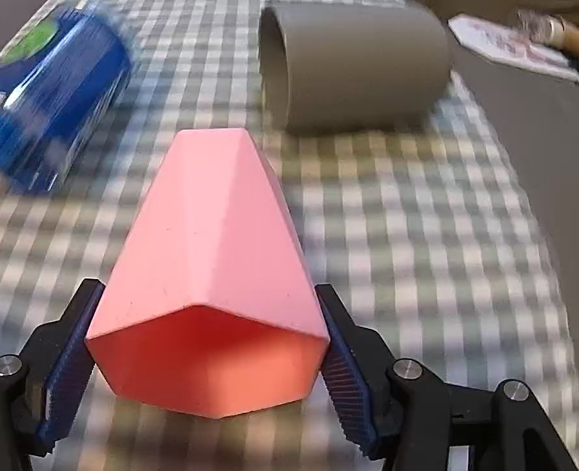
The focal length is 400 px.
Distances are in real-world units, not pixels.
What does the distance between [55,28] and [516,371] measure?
27.9 cm

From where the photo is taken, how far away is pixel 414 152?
0.715 feet

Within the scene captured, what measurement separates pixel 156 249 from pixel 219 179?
0.031 metres

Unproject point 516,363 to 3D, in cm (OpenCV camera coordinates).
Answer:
(10.3, 5.8, 15.0)

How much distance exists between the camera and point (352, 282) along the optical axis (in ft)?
0.557

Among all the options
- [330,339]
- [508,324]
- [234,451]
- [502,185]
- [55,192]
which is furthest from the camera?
[502,185]

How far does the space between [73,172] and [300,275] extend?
152 millimetres

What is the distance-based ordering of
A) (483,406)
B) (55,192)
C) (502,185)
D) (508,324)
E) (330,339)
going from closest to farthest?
(483,406) → (330,339) → (508,324) → (55,192) → (502,185)

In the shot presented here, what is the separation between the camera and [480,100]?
623mm

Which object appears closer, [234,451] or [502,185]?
[234,451]

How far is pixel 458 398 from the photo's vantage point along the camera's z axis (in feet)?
0.263

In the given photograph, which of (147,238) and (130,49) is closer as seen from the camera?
(147,238)

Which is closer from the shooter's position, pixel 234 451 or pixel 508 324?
pixel 234 451

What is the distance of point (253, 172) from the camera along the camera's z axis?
0.125m

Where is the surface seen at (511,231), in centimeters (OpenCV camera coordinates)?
(12.1, 0.2, 19.2)

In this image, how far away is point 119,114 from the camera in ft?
0.716

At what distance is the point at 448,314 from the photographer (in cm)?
16.3

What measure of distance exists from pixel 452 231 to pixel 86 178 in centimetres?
19.1

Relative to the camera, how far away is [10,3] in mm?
1111

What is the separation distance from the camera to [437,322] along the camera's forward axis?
161 millimetres

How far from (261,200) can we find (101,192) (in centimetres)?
10.9

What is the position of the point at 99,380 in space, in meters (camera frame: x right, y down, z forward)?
(-0.071, 0.059, 0.136)

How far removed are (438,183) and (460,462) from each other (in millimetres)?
139
